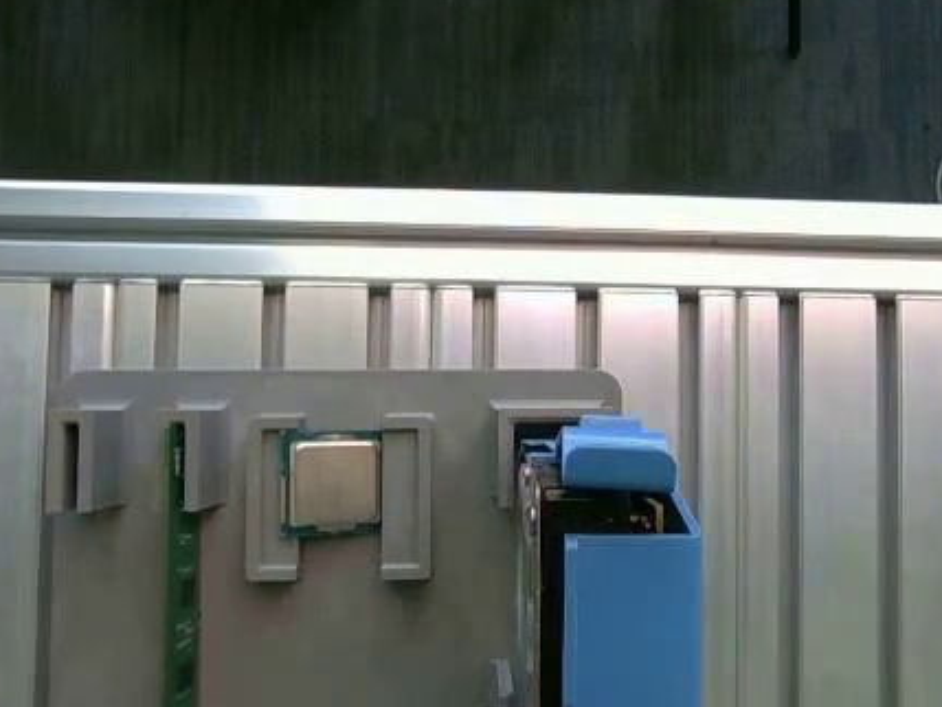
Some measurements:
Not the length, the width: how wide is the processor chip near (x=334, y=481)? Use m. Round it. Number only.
0.03
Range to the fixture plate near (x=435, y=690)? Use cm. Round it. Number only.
31
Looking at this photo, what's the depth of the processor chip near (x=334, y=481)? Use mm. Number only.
306
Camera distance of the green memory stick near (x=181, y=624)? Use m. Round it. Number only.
0.29
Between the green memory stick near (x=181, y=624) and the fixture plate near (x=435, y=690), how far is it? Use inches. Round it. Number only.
4
